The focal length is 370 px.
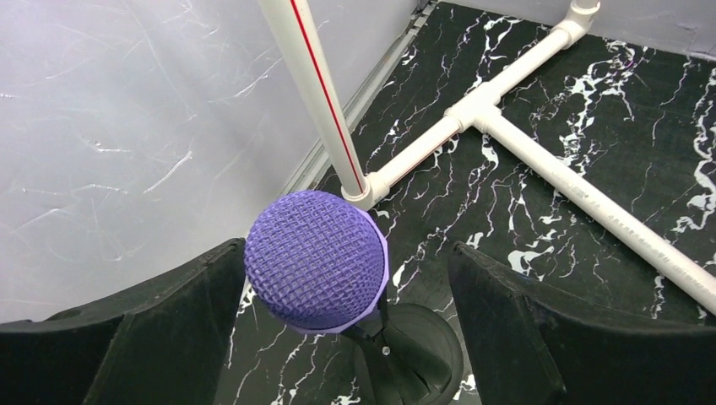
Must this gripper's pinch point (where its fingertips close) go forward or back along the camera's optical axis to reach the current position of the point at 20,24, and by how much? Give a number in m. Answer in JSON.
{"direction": "forward", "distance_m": 0.064}

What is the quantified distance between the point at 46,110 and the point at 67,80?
0.02m

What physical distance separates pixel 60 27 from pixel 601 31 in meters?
0.59

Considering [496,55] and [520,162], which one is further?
[496,55]

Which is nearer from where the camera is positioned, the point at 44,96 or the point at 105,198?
the point at 44,96

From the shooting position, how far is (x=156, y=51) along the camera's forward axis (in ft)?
0.94

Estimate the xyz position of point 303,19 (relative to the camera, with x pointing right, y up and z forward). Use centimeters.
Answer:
(-2.6, 10.2, 19.8)

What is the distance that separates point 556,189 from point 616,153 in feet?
0.28

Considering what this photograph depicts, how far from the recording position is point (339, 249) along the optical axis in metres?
0.11

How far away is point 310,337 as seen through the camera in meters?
0.40

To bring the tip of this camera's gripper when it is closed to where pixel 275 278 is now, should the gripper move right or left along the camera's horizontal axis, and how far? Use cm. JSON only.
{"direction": "left", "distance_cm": 2.0}

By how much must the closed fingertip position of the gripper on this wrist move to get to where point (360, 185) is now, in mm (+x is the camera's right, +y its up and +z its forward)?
(13, 40, 240)

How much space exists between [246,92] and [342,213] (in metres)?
0.31

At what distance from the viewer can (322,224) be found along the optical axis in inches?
4.38

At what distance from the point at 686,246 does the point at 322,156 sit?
0.43 metres

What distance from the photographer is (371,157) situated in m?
0.48

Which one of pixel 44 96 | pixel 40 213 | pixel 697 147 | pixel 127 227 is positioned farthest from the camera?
pixel 697 147

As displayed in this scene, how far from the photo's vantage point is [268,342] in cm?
40.8

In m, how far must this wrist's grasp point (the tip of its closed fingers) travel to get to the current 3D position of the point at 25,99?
0.24

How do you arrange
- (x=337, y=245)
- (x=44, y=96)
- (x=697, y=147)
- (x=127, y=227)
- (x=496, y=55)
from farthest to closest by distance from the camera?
(x=496, y=55) → (x=697, y=147) → (x=127, y=227) → (x=44, y=96) → (x=337, y=245)

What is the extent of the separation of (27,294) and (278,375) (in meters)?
0.23

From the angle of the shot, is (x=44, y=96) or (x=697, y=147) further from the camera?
(x=697, y=147)

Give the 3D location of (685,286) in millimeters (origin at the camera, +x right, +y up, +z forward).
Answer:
(314, -76, 339)

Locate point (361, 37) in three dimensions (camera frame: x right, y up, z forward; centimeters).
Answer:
(1.5, 23.5, 50.6)

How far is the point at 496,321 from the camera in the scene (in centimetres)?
10.1

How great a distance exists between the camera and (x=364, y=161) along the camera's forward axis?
47.9cm

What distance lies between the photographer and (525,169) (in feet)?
1.42
